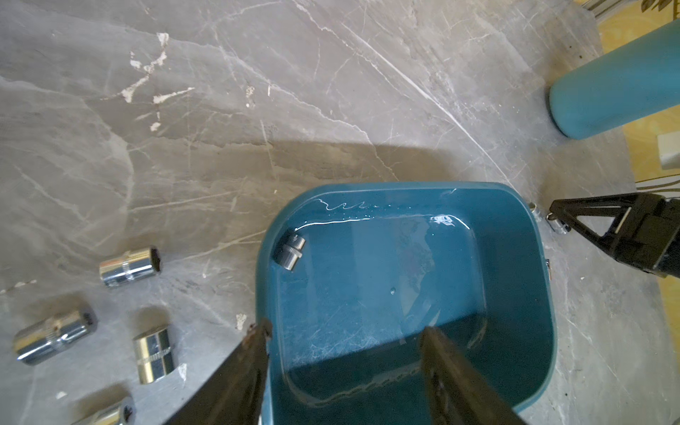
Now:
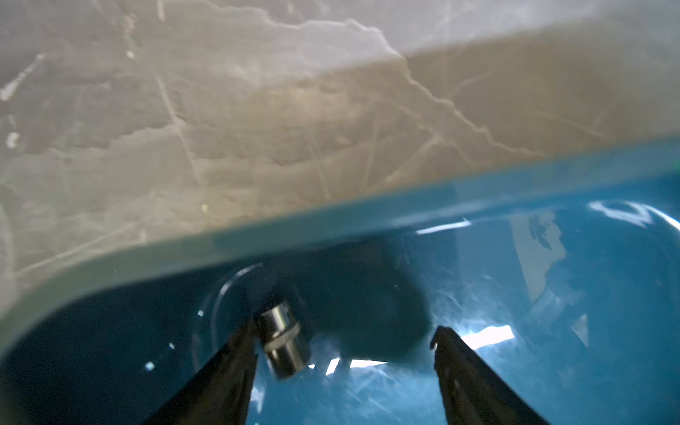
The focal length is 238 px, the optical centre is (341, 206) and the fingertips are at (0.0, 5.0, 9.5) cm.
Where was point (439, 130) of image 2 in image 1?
[386, 179]
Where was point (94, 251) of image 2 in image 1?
[197, 204]
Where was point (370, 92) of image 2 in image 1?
[360, 156]
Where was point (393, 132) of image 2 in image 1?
[369, 175]
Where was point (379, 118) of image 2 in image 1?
[364, 168]
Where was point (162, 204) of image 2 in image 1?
[250, 185]
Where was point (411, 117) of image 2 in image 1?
[376, 171]
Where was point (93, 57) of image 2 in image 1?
[224, 99]
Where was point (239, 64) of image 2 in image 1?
[304, 128]
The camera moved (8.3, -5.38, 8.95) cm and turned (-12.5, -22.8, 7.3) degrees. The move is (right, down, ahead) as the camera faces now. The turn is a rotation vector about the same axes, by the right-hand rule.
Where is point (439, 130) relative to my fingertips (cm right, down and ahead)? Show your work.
Same point in image 1: (386, 179)
Lens distortion: small
With the camera's turn undone = (386, 179) rotated by (12.5, 22.8, -7.3) degrees = (496, 99)
Parallax in x = 496 - 439 = 57 px
Pixels from centre = 496 - 341 = 155 px
Depth = (focal length * move right - pixels from centre * move ahead) / parallax = (238 * 8.3 - 155 * 8.95) / 57 = (1975.4 - 1387.25) / 57 = 588.15 / 57 = 10.3 cm
Right of the camera ~ 4.3 cm
Down from the camera ~ -3.1 cm
Offset = (right, down, depth) - fingertips = (4.3, -3.1, 10.3) - (0.0, 5.0, 9.5) = (4.3, -8.1, 0.8) cm
Would the fingertips close on that exact spot? no
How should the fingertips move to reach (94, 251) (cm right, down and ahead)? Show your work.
Same point in image 1: (197, 204)
Lens distortion: small
With the camera's turn undone = (197, 204) rotated by (12.5, 22.8, -7.3) degrees = (302, 165)
Parallax in x = 302 - 94 = 208 px
Pixels from centre = 302 - 341 = -39 px
Depth = (focal length * move right - pixels from centre * move ahead) / parallax = (238 * 8.3 - (-39) * 8.95) / 208 = (1975.4 - (-349.05)) / 208 = 2324.45 / 208 = 11.2 cm
Right of the camera = (x - centre x) * depth / focal length = (94 - 341) * 11.2 / 238 = -11.6 cm
Down from the camera = (y - centre y) * depth / focal length = (251 - 206) * 11.2 / 238 = 2.1 cm
Offset = (right, down, depth) - fingertips = (-11.6, 2.1, 11.2) - (0.0, 5.0, 9.5) = (-11.6, -2.9, 1.7) cm
Would the fingertips close on that exact spot? no
